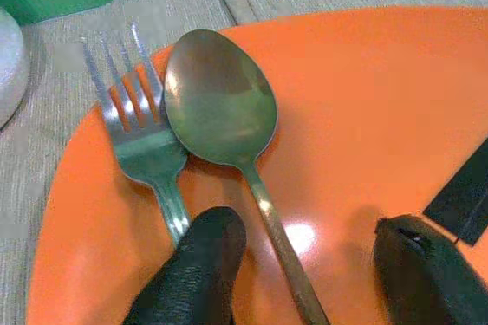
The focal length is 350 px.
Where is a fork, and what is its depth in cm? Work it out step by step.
Pixel: (151, 155)
Endpoints: (112, 147), (169, 126)
Apparent size = √((169 − 112)² + (147 − 126)²) = 61 px
Physical size ≈ 2.0 cm
Distance = focal length × physical size ÷ apparent size = 350 × 2.0 ÷ 61 = 11.5 cm
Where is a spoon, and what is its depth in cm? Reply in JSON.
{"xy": [220, 101], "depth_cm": 12.1}
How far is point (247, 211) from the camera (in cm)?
11.6
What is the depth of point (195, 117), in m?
0.12
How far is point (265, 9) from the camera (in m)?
0.19
